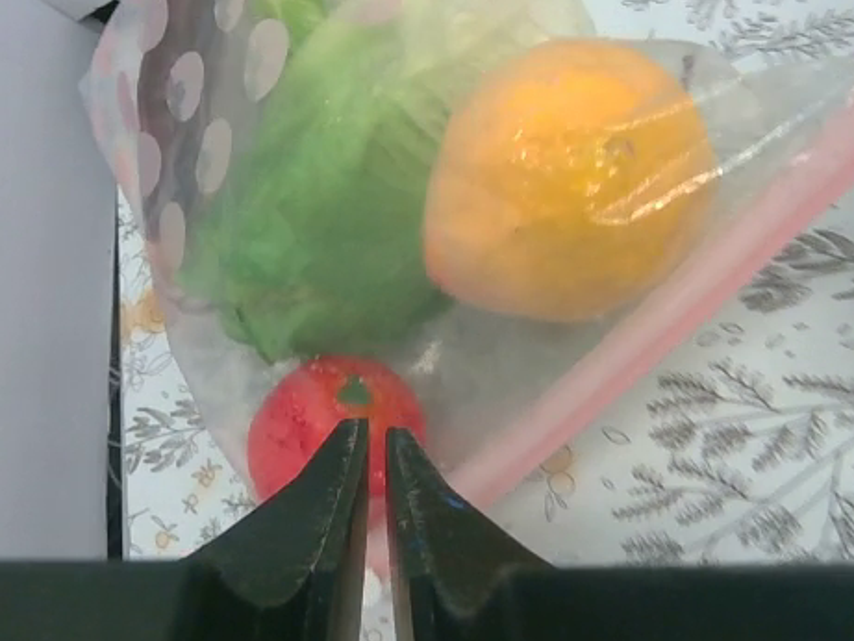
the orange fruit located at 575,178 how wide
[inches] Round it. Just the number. 3
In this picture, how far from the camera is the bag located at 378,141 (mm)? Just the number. 219
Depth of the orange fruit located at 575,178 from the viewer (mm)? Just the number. 170
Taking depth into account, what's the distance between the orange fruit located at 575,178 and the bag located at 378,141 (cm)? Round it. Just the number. 7
